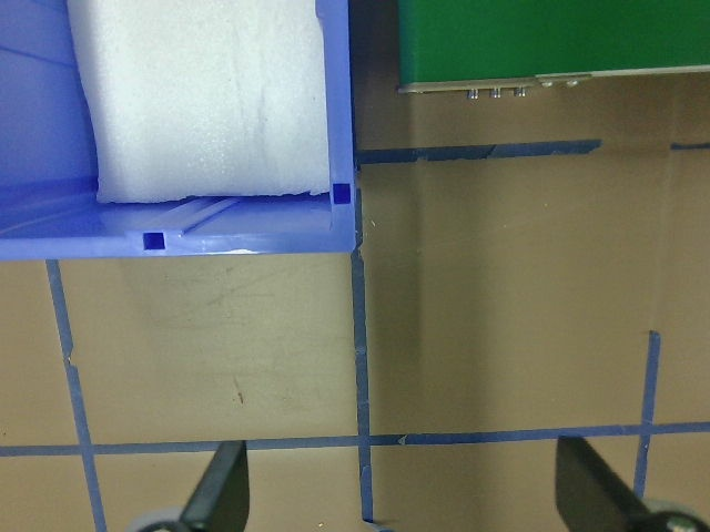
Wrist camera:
> Tell me the sideways distance I'd have to cover to line up with the blue bin at pixel x=52, y=218. No need to be exact.
left 8 inches
> How far does the arm still need to advance before the fingertips are even with the blue bin at pixel x=52, y=218? No need to be exact.
6 inches
